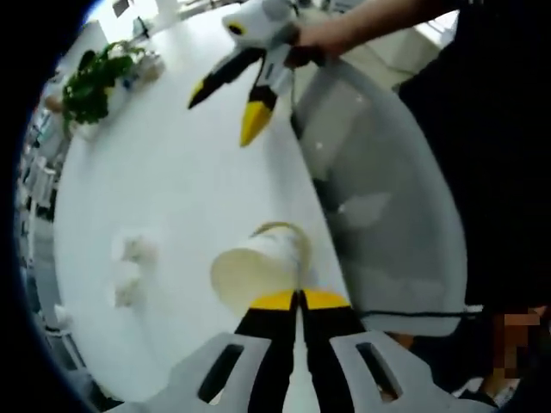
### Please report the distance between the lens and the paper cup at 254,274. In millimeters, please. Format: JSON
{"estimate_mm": 109}

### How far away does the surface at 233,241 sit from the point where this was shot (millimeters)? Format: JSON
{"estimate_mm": 278}

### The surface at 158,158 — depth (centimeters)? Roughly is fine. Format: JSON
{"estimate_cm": 31}

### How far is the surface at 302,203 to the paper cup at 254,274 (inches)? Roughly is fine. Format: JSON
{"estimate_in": 8}

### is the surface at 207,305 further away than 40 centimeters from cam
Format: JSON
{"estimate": false}

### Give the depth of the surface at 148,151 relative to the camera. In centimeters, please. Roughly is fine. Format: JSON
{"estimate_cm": 31}

